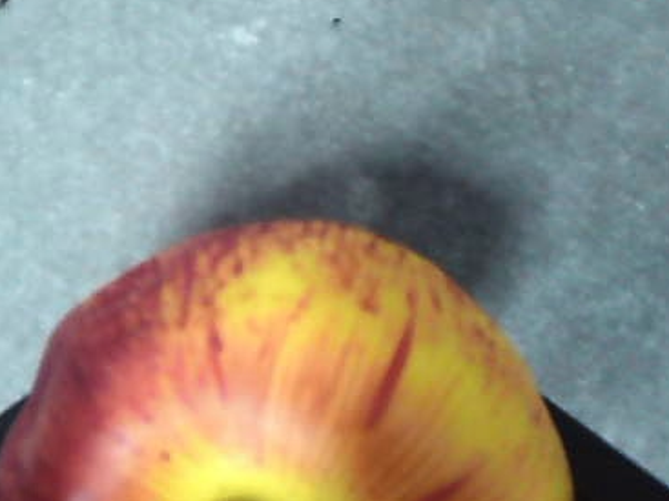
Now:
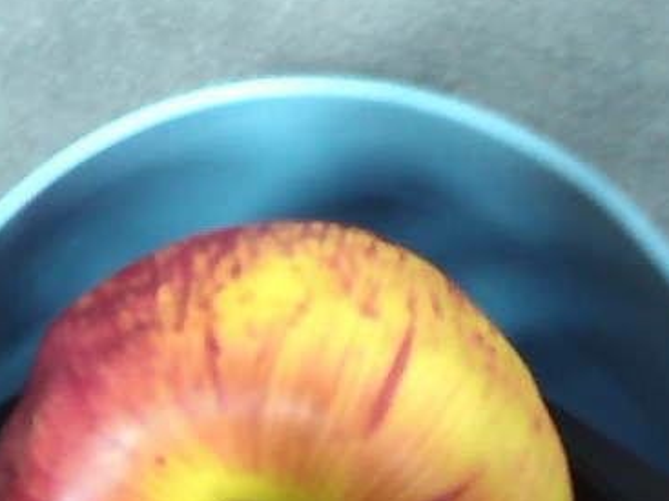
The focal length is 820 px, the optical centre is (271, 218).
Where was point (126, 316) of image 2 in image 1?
moved
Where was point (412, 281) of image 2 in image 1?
moved
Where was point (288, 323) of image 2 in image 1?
moved
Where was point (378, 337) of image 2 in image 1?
moved
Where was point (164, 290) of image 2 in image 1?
moved
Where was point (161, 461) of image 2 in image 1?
moved
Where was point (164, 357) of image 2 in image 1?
moved
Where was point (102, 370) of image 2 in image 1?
moved
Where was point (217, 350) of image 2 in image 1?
moved
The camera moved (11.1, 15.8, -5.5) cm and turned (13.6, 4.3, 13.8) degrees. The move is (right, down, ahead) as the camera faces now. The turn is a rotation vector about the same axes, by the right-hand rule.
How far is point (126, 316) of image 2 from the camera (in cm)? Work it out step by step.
Same point in image 1: it moved, so can't triangulate
Depth ≈ 8.1 cm
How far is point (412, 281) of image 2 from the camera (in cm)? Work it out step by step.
Same point in image 1: it moved, so can't triangulate
Depth ≈ 8.4 cm
